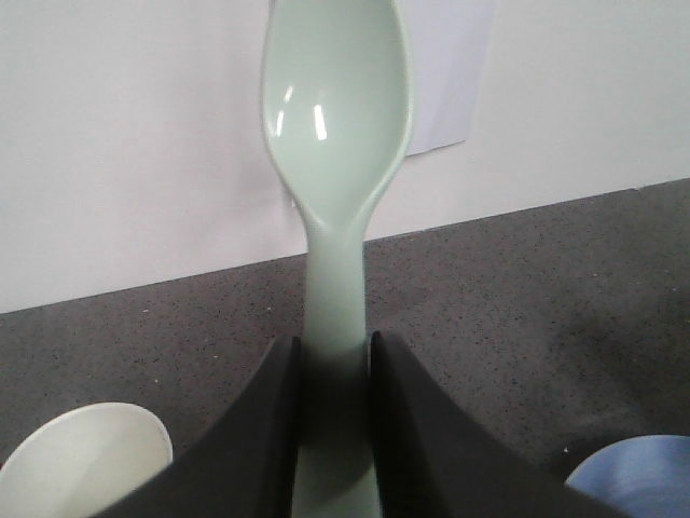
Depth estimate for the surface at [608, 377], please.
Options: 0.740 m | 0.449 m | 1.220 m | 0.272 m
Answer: 0.449 m
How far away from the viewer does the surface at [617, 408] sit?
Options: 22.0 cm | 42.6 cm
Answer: 42.6 cm
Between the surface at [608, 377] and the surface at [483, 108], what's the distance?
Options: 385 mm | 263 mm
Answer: 263 mm
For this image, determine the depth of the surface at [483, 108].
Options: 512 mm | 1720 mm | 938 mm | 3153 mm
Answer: 512 mm
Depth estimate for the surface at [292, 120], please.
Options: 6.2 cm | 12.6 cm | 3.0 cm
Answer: 12.6 cm
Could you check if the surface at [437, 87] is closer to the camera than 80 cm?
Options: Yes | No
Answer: Yes
